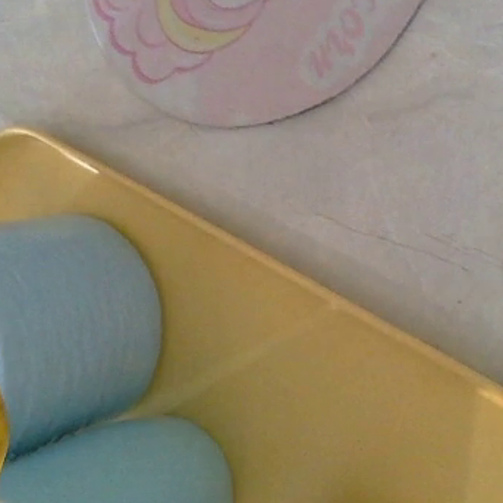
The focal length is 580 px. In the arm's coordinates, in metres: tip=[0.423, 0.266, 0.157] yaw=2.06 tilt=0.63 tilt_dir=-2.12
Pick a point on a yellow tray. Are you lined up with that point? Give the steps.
Yellow tray: pixel (330, 392)
Going straight down, the gripper lands at: (414, 301)
Offset right in the picture ≈ -0.035 m
Offset up in the picture ≈ -0.037 m
Picture right, in the arm's axes = (cos(yaw), sin(yaw)) = (cos(2.06), sin(2.06)) = (-0.470, 0.883)
Picture up, in the arm's axes = (-sin(yaw), cos(yaw)) = (-0.883, -0.470)
Move = offset right × picture right + offset up × picture up = -0.035 × (-0.470, 0.883) + (-0.037) × (-0.883, -0.470) = (0.049, -0.014) m
New position = tip + move = (0.423, 0.266) + (0.049, -0.014) = (0.472, 0.252) m
Distance to move = √(0.049² + (-0.014)²) = 0.051 m
Lined up (within 0.02 m)? 0.051 ≥ 0.02, so no
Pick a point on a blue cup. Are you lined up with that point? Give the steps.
Blue cup: pixel (8, 318)
Going straight down, the gripper lands at: (414, 301)
Offset right in the picture ≈ -0.124 m
Offset up in the picture ≈ -0.001 m
Picture right, in the arm's axes = (cos(yaw), sin(yaw)) = (cos(2.06), sin(2.06)) = (-0.470, 0.883)
Picture up, in the arm's axes = (-sin(yaw), cos(yaw)) = (-0.883, -0.470)
Move = offset right × picture right + offset up × picture up = -0.124 × (-0.470, 0.883) + (-0.001) × (-0.883, -0.470) = (0.059, -0.109) m
New position = tip + move = (0.423, 0.266) + (0.059, -0.109) = (0.482, 0.157) m
Distance to move = √(0.059² + (-0.109)²) = 0.124 m
Lined up (within 0.02 m)? 0.124 ≥ 0.02, so no
